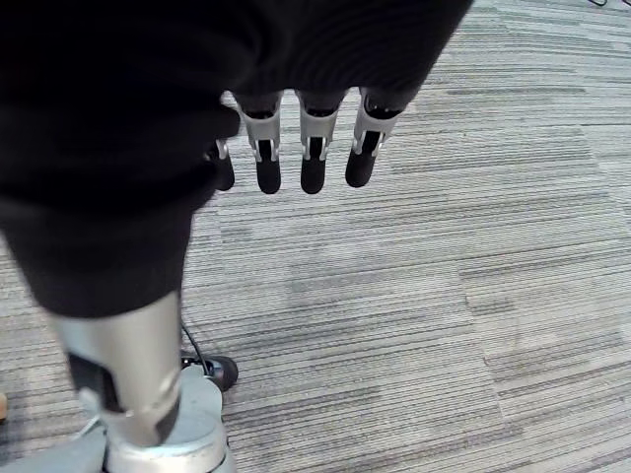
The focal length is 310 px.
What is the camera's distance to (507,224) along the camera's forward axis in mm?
703

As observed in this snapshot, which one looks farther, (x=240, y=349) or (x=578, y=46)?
(x=578, y=46)

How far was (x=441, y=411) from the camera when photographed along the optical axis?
1.859 ft

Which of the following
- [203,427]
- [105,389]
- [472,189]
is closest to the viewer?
[105,389]

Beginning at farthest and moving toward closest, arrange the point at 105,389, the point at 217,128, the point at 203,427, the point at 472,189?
the point at 472,189
the point at 203,427
the point at 105,389
the point at 217,128

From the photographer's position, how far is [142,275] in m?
0.081

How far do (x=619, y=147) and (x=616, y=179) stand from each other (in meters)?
0.109

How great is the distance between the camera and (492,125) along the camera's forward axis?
2.544 feet

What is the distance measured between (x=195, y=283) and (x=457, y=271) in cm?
52.5

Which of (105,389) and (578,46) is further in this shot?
(578,46)

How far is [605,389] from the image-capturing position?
2.033 feet

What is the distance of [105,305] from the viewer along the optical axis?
111mm

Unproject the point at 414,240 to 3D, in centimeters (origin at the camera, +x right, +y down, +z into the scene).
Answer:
(22.9, -2.9, 65.9)

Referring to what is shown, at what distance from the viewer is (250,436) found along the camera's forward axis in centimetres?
51.5

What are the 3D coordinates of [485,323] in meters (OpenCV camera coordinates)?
(0.359, 0.138, 0.625)

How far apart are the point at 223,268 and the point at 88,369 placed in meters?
0.452

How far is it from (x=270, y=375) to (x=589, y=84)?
114.4 cm

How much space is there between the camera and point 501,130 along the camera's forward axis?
2.544 ft

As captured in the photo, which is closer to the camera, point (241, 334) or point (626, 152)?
point (241, 334)

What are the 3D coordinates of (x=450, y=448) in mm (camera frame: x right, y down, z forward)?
(253, 344, 552)

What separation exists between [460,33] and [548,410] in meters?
0.932

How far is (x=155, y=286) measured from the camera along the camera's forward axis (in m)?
0.104

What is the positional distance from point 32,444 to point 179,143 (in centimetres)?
63.2
